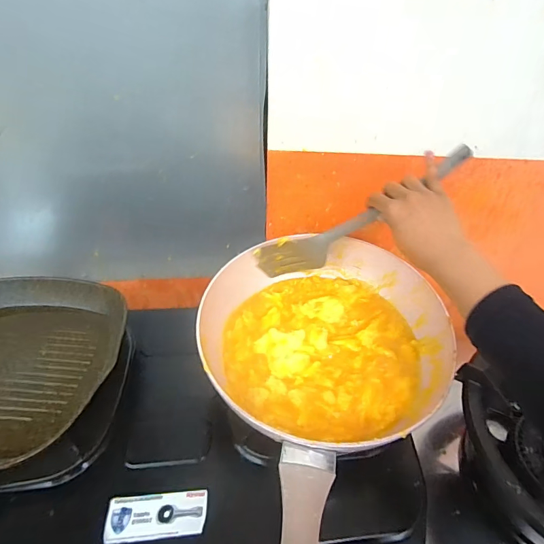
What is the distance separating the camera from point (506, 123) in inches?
19.03

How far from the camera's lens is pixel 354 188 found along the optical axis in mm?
546

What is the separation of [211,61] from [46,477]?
0.525 metres

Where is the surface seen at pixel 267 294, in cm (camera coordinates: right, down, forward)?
(-0.3, 3.0, 57.9)

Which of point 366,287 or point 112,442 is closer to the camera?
point 112,442

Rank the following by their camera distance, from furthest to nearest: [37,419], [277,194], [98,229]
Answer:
[98,229] > [277,194] > [37,419]

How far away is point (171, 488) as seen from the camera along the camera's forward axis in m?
0.461

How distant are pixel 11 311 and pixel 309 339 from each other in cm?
40.7

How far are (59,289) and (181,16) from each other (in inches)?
15.99

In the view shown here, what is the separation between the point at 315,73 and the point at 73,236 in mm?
563

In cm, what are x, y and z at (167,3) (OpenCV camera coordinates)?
(-13.0, -34.3, 48.6)

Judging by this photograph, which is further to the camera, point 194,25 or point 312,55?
point 194,25

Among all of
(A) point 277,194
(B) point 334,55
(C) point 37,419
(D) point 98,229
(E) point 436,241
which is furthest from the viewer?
(D) point 98,229

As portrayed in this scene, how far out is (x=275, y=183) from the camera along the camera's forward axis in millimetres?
543

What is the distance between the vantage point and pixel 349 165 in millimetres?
522

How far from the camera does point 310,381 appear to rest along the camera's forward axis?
1.538 ft

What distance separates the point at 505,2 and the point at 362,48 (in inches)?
6.59

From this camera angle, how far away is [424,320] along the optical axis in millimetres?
514

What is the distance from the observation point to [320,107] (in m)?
0.468

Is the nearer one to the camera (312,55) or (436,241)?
(436,241)

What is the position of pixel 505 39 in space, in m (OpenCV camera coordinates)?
(0.278, -0.277, 0.412)

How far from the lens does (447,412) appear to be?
23.47 inches

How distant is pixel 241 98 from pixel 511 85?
0.363 metres
